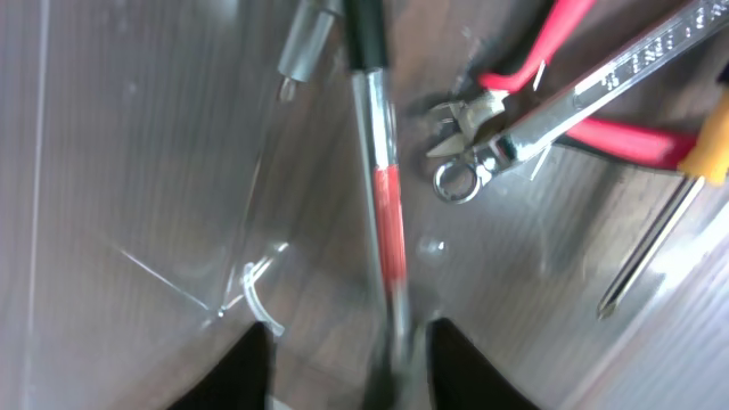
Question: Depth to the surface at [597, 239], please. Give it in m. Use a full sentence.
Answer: In camera coordinates, the surface at [597, 239] has a depth of 0.133 metres.

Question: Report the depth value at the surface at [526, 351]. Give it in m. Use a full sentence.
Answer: Along the camera's viewing axis, the surface at [526, 351] is 0.151 metres out.

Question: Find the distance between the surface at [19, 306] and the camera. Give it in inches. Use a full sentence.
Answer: The distance from the camera to the surface at [19, 306] is 9.5 inches.

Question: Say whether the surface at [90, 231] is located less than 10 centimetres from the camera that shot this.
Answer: no

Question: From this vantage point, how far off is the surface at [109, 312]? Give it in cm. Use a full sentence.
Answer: Relative to the camera, the surface at [109, 312] sits at a depth of 21.8 centimetres.

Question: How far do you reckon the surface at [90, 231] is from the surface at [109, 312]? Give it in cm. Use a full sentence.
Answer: The vector from the surface at [90, 231] to the surface at [109, 312] has a length of 5.1 centimetres.

